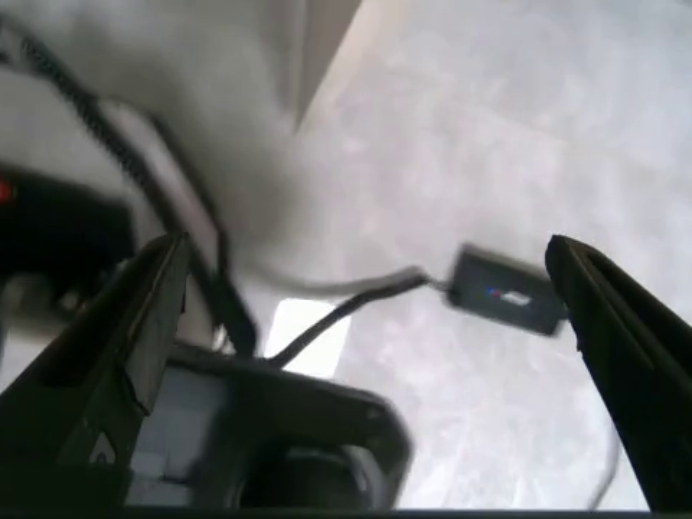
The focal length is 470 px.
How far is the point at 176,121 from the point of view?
70.6 centimetres

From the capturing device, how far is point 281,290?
77.1cm

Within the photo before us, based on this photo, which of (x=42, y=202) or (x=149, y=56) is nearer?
(x=42, y=202)

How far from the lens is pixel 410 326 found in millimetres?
808

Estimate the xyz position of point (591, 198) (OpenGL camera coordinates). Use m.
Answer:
(0.439, 0.110, -0.846)

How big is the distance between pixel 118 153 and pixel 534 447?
0.842m

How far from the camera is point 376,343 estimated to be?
804mm

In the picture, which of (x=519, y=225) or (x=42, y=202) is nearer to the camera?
(x=42, y=202)

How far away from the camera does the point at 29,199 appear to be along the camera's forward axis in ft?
1.513

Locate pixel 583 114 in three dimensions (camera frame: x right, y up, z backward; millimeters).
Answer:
(416, 254, -828)

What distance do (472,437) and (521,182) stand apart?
463 mm

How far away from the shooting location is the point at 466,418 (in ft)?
2.776

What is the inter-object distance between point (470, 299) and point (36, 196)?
0.623 meters

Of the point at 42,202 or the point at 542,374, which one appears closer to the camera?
the point at 42,202

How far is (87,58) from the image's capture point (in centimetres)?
67.5

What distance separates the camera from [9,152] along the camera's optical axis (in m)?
0.452

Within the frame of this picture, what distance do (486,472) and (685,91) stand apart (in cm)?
79.0

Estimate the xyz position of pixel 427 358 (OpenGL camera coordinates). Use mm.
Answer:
(141, -172, -820)

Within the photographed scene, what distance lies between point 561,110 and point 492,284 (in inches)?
13.03

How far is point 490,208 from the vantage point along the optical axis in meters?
0.812

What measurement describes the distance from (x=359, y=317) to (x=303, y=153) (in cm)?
28.5
